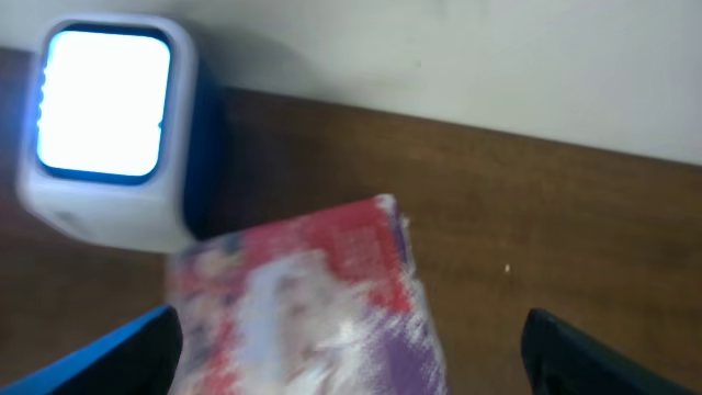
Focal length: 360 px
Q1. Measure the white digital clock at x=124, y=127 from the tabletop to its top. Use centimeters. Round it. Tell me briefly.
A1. Its top is 9 centimeters up.

